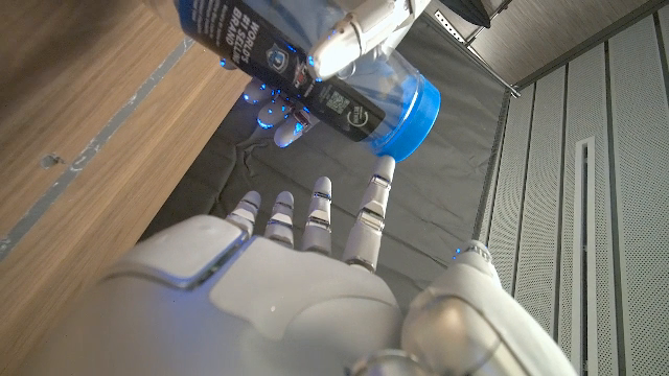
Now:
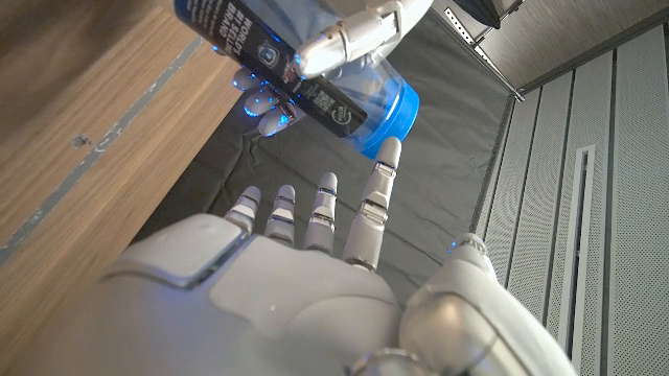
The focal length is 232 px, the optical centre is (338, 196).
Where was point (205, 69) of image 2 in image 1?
[191, 79]
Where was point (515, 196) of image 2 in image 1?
[517, 194]
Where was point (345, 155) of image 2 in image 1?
[343, 160]
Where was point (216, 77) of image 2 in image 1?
[205, 87]
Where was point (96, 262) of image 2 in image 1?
[82, 289]
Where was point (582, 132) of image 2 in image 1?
[580, 124]
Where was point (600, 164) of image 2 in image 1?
[601, 156]
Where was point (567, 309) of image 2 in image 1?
[578, 306]
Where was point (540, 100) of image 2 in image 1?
[535, 96]
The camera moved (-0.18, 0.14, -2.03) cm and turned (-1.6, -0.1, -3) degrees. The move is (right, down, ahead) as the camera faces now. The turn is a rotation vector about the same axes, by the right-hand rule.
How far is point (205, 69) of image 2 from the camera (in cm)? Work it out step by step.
In image 1: (191, 79)
Lens distortion: small, but non-square pixels can throw off triangulation
Depth ~ 36.5 cm
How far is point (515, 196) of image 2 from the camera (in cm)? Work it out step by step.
In image 1: (517, 194)
Lens distortion: small
Without the rotation = (517, 194) rotated by (1.6, 0.1, 3) degrees = (518, 197)
Disparity in x = 518 - 515 = 3 px, too small to triangulate
Depth ~ 151.1 cm
